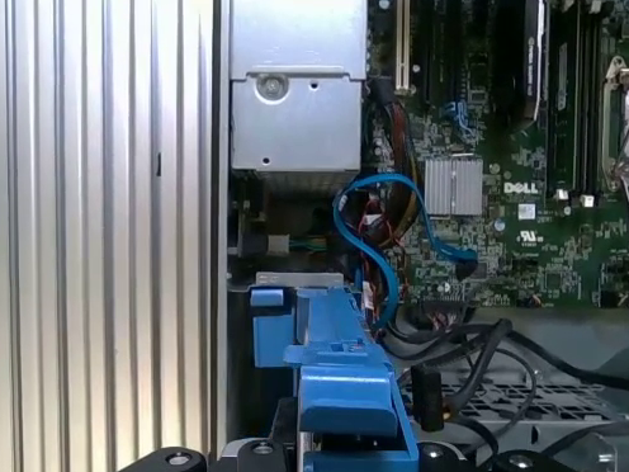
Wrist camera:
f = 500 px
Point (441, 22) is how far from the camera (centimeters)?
38.9 centimeters
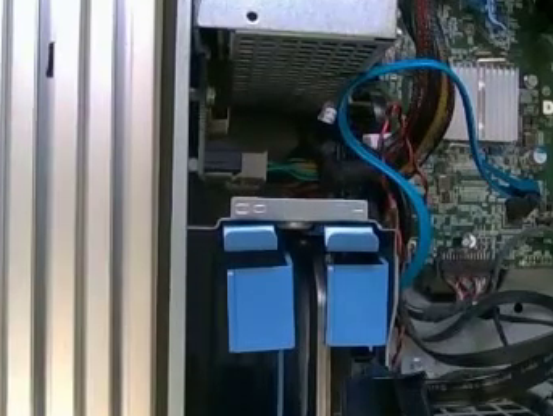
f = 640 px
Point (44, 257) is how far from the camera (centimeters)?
34.1 centimeters
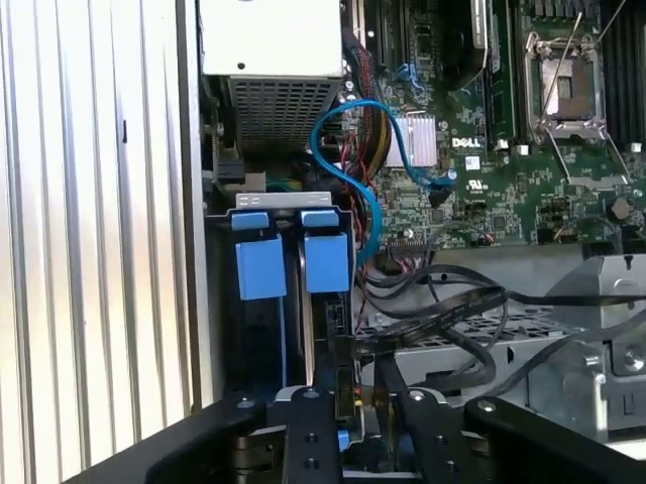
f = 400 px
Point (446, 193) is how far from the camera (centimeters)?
33.6 centimeters
